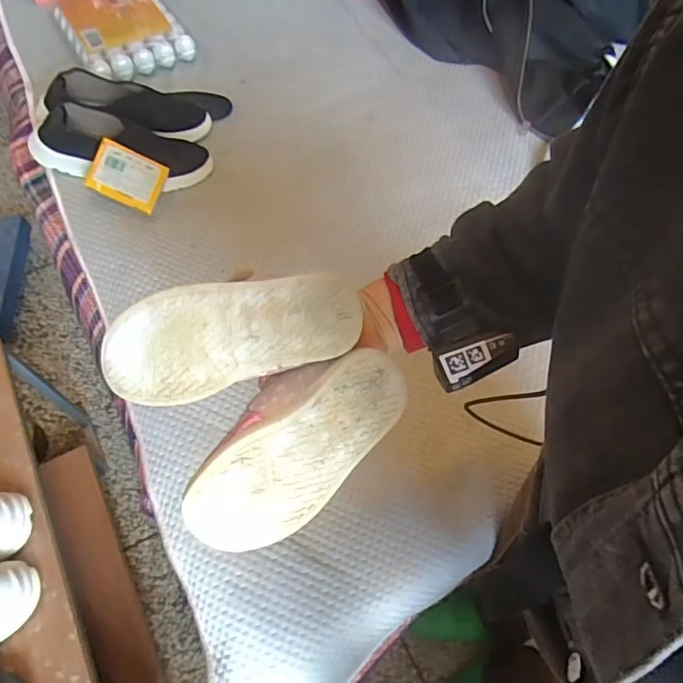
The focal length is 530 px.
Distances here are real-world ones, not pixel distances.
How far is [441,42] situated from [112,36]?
2.517 feet

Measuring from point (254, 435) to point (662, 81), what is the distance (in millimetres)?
271

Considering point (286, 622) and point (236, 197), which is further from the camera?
point (236, 197)

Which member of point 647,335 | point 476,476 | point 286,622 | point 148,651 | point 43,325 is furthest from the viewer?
point 43,325

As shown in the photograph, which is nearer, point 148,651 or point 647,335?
point 647,335

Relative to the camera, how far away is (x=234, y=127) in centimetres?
108.7

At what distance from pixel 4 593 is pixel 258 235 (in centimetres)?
64.0

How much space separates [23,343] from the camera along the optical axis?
1.542m

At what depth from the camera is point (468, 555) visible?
0.702 metres

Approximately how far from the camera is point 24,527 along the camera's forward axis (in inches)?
30.97

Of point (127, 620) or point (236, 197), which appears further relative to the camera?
point (127, 620)

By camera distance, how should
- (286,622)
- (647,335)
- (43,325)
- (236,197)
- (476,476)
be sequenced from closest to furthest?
(647,335) → (286,622) → (476,476) → (236,197) → (43,325)

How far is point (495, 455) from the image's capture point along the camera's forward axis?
2.476ft

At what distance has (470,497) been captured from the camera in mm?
725

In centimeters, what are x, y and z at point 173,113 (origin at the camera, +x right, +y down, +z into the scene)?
(-32.6, -44.1, 102.3)

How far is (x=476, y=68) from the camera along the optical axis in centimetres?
116.0

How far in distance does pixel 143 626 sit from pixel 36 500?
482 mm

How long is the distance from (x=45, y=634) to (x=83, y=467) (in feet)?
1.698

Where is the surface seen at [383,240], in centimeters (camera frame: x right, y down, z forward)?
(7.7, -18.5, 96.6)

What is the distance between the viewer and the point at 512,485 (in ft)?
2.416

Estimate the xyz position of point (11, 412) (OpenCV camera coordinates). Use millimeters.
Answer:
(-568, 123, 909)

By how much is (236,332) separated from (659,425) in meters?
0.240

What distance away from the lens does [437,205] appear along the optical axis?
0.993 meters
